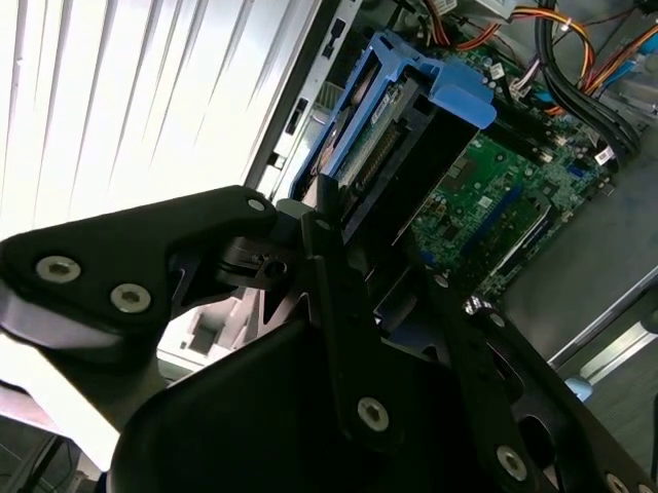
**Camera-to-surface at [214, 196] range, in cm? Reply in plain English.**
The picture puts the surface at [214, 196] at a depth of 10.3 centimetres.

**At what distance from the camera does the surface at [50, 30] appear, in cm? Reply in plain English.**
From where the picture was taken, the surface at [50, 30] is about 40.7 centimetres away.

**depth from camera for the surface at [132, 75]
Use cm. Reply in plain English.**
The camera's distance to the surface at [132, 75] comes out to 42.7 centimetres.

